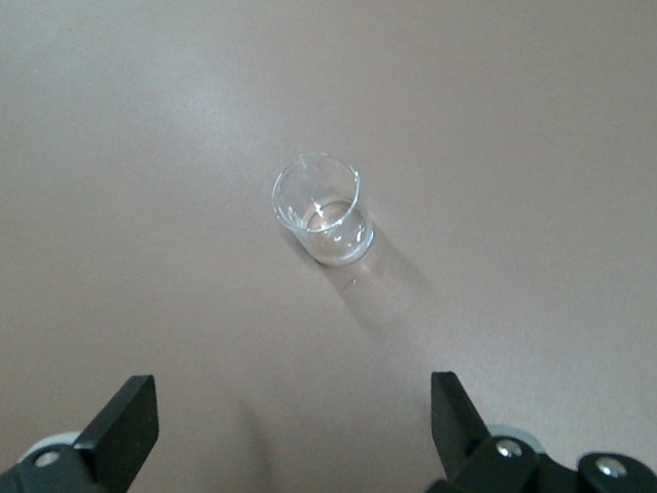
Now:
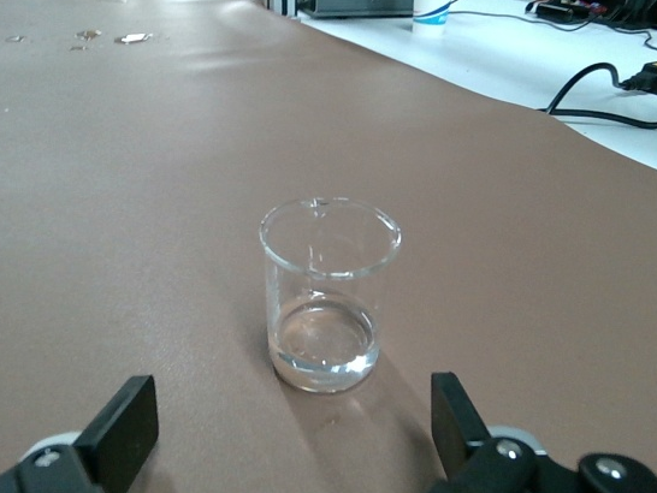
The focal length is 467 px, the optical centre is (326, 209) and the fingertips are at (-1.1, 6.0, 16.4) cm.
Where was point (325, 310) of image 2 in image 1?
[333, 211]
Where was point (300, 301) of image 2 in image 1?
[315, 212]
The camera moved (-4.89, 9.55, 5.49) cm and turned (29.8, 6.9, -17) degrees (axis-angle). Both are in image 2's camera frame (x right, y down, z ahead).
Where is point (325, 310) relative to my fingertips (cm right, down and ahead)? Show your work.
Match in image 1: (333, 211)
Lens distortion: small
With the camera's turn undone = (333, 211) rotated by (-29.8, -6.9, 17) degrees = (231, 469)
Parallax in y = 469 - 310 = 159 px
Pixels from centre = 469 - 209 = 260 px
Depth = (focal length * move down - pixels from centre * move ahead) / parallax = (467 * 9.55 - 260 * 5.49) / 159 = (4459.85 - 1427.4) / 159 = 3032.45 / 159 = 19.1 cm
Right of the camera = (x - centre x) * depth / focal length = (325 - 326) * 19.1 / 467 = 0.0 cm
Down from the camera = (y - centre y) * depth / focal length = (310 - 209) * 19.1 / 467 = 4.1 cm
Offset = (right, down, depth) - fingertips = (0.0, 4.1, 19.1) - (-1.1, 6.0, 16.4) = (1.1, -1.9, 2.7) cm
Between the fingers? no
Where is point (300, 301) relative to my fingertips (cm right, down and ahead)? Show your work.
Match in image 1: (315, 212)
Lens distortion: small
With the camera's turn undone = (315, 212) rotated by (-29.8, -6.9, 17) degrees = (211, 464)
Parallax in y = 464 - 301 = 163 px
Pixels from centre = 464 - 209 = 255 px
Depth = (focal length * move down - pixels from centre * move ahead) / parallax = (467 * 9.55 - 255 * 5.49) / 163 = (4459.85 - 1399.95) / 163 = 3059.9 / 163 = 18.8 cm
Right of the camera = (x - centre x) * depth / focal length = (300 - 326) * 18.8 / 467 = -1.0 cm
Down from the camera = (y - centre y) * depth / focal length = (301 - 209) * 18.8 / 467 = 3.7 cm
Offset = (right, down, depth) - fingertips = (-1.0, 3.7, 18.8) - (-1.1, 6.0, 16.4) = (0.1, -2.3, 2.4) cm
Between the fingers? no
